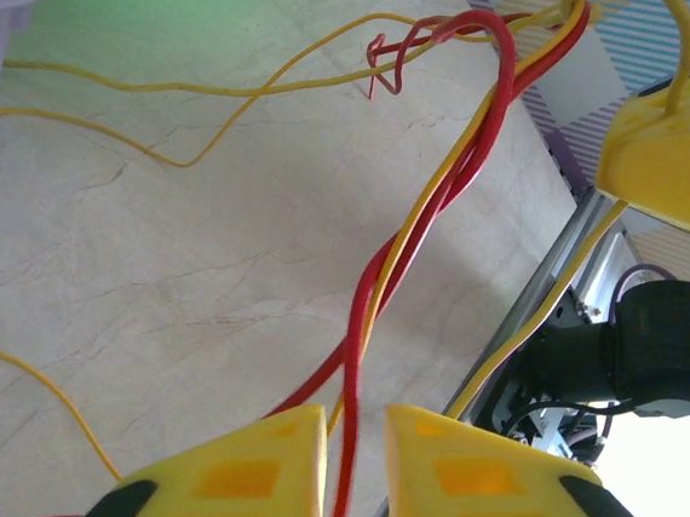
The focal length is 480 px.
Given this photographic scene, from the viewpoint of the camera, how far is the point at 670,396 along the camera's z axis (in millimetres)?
302

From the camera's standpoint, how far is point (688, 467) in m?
0.565

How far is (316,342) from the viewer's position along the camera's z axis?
0.284 m

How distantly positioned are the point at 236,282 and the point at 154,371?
0.062m

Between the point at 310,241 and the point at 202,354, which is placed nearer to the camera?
the point at 202,354

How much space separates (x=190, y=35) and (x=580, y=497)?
0.303m

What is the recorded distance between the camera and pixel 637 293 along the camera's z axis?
0.338m

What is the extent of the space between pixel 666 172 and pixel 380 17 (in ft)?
1.134

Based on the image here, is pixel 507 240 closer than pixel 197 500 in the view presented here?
No

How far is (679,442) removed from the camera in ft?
1.866

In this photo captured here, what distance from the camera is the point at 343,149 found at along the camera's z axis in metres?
0.338

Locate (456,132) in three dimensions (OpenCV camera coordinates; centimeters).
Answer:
(10.3, -11.6, 43.5)

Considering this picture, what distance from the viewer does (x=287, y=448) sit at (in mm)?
73

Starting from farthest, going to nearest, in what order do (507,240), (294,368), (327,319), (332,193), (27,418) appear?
(507,240)
(332,193)
(327,319)
(294,368)
(27,418)

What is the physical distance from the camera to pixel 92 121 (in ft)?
0.770

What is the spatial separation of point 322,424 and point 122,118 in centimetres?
22.1

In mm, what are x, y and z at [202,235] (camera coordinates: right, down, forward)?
(-76, -12, 256)
